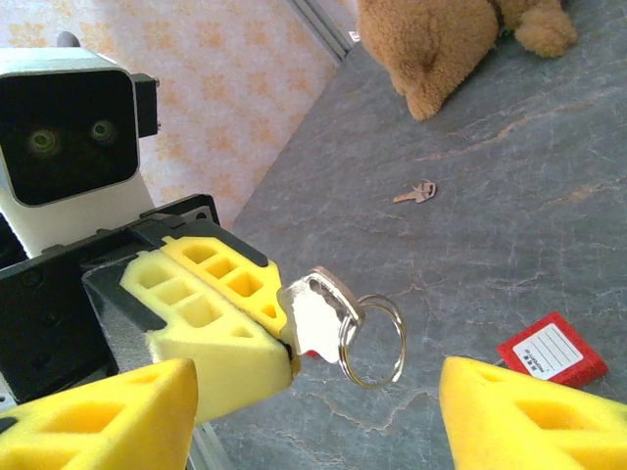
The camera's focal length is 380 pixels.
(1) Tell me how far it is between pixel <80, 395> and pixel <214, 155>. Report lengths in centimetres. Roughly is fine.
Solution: ~72 centimetres
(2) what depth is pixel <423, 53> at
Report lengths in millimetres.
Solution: ~418 millimetres
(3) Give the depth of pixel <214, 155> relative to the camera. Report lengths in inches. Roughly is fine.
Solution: ~29 inches
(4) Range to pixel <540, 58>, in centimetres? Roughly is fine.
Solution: ~40 centimetres
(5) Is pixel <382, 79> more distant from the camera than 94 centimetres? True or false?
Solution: False
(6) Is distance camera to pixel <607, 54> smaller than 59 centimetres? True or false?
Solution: True
